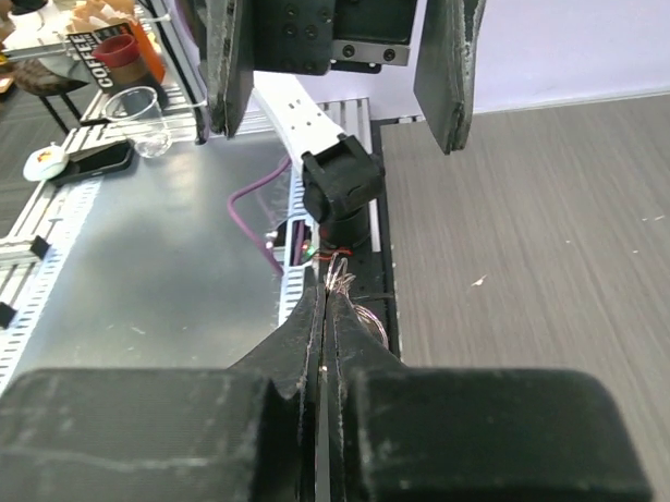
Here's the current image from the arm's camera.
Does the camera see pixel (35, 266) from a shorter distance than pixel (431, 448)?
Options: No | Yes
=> No
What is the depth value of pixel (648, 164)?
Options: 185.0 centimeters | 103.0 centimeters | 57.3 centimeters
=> 57.3 centimeters
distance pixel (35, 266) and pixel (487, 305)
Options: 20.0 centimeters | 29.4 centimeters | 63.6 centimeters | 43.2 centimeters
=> 63.6 centimeters
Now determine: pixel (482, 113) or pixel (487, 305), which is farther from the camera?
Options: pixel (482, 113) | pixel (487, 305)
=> pixel (482, 113)
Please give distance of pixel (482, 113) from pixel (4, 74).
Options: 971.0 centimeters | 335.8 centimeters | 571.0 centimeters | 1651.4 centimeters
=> 335.8 centimeters
